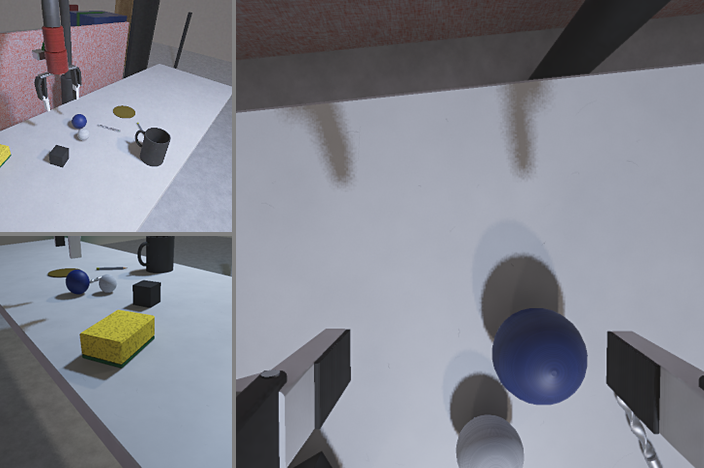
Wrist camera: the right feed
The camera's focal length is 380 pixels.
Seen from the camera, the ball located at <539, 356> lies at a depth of 0.209 metres.
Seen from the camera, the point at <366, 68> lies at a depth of 0.874 metres.
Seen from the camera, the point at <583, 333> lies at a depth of 0.269 metres.
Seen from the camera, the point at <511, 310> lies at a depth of 0.262 metres.
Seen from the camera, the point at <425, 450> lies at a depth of 0.259 metres.
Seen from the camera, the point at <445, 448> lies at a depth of 0.260 metres.
